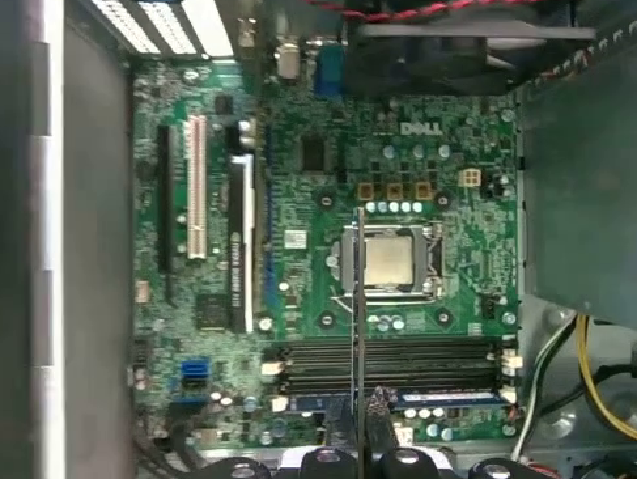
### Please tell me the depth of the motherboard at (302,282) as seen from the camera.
~0.329 meters

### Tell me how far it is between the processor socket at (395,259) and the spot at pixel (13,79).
~0.226 meters

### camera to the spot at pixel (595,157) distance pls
~0.259 meters

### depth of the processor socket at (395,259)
~0.325 meters

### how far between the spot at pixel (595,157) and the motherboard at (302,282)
~0.180 meters

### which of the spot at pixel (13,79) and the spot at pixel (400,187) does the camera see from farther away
The spot at pixel (400,187)

